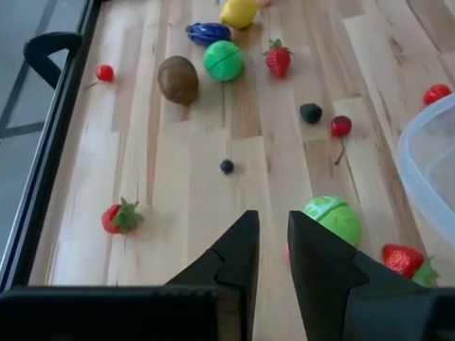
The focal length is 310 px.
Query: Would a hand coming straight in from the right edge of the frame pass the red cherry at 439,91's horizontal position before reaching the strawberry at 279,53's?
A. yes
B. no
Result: A
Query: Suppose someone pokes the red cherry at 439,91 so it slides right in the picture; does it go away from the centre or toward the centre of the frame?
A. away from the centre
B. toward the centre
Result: A
